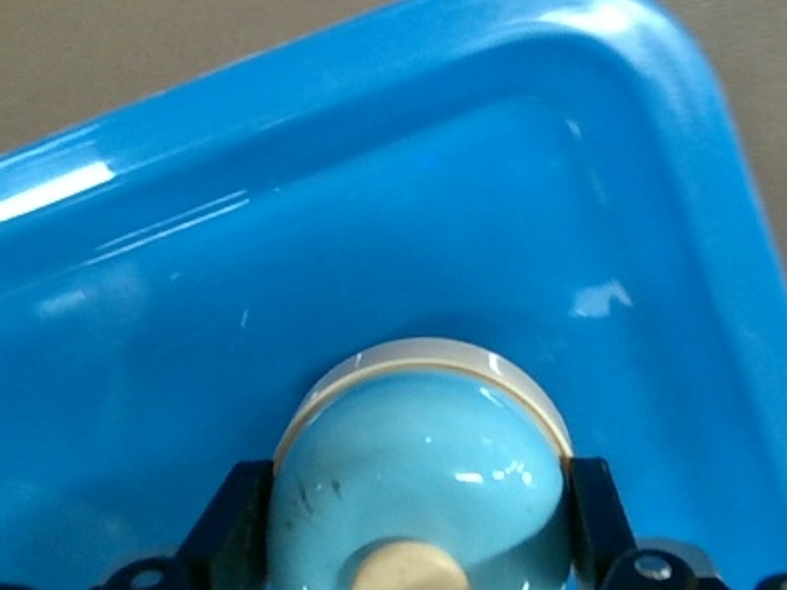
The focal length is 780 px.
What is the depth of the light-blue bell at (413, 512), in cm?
13.7
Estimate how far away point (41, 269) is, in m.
0.169
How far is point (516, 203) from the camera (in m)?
0.176
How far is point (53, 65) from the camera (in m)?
0.175
